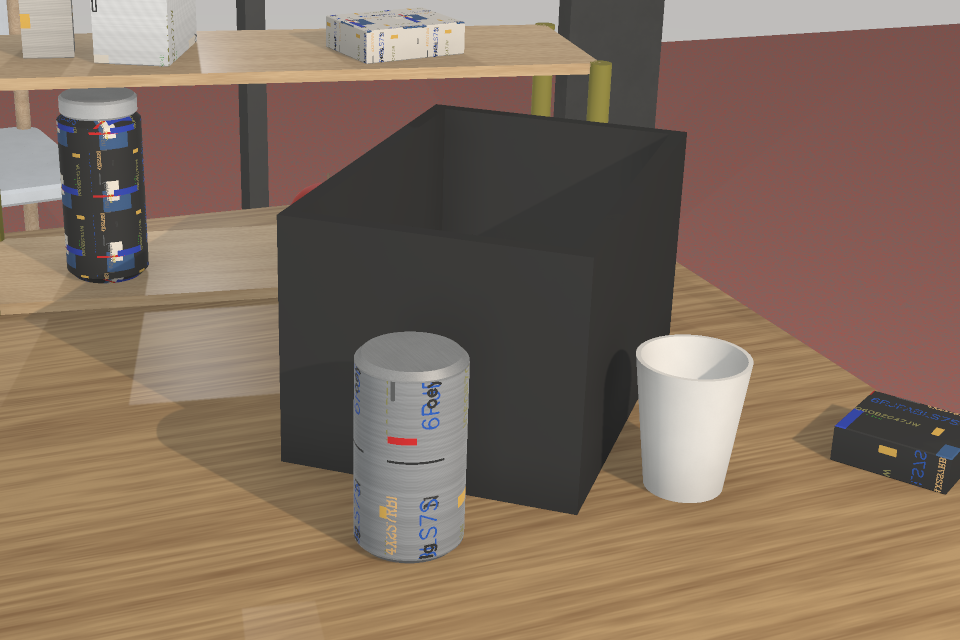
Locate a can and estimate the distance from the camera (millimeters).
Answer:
(410, 445), 853 millimeters

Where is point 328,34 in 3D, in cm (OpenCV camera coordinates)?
(-12.7, -23.9, 127.6)

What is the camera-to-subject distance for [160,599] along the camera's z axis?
84.3 centimetres

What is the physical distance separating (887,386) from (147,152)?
239.4 centimetres

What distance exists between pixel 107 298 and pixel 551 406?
46.6 cm

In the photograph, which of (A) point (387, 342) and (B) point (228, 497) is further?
(B) point (228, 497)

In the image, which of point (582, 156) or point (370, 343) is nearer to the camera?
point (370, 343)

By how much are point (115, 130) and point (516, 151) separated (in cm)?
32.0

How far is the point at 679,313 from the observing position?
1.265 meters

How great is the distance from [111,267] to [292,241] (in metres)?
0.363

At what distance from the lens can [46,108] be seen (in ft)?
16.339

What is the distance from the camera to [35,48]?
3.957 feet

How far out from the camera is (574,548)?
90.9cm

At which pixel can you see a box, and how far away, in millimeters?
(901, 441), 997 millimeters

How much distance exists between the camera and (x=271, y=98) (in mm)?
5199

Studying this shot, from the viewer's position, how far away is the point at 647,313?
109.2cm

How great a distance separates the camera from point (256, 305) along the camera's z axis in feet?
4.102

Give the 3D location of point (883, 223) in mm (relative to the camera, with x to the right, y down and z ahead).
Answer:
(1099, -263, 4152)

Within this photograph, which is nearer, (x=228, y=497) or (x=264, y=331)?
(x=228, y=497)
